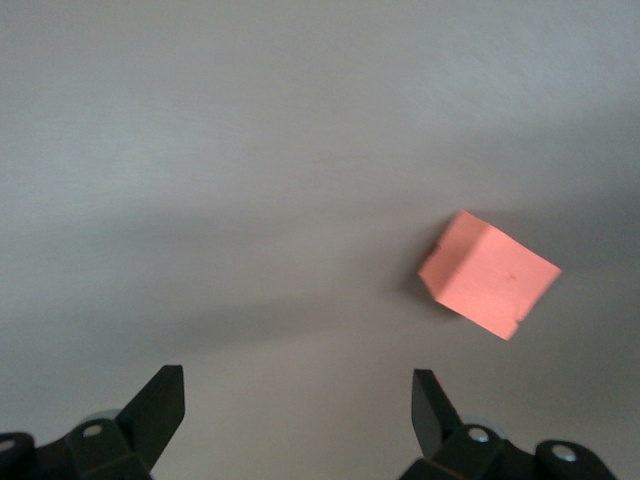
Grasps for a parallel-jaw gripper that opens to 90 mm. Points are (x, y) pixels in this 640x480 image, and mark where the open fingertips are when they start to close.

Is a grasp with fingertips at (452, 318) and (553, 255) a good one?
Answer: Yes

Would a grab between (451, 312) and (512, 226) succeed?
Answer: Yes

